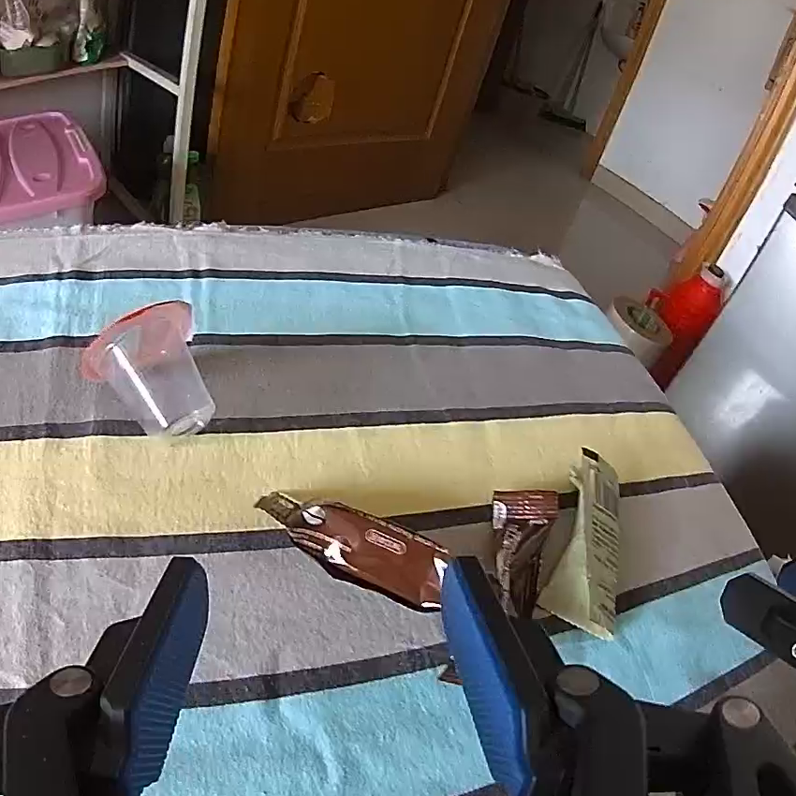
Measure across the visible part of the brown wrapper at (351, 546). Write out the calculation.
Physical size ≈ 2.5 cm
Edges: (338, 580), (366, 512)
Apparent size = √((366 - 338)² + (580 - 512)²) = 74 px
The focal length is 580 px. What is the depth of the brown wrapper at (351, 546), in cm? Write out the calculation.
Depth = focal length × physical size / apparent size = 580 × 2.5 / 74 = 19.6 cm
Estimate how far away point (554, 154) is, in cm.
238.8
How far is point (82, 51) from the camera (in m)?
0.870
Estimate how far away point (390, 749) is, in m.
0.154
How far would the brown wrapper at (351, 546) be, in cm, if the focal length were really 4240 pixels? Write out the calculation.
Depth = focal length × physical size / apparent size = 4240 × 2.5 / 74 = 143.2 cm
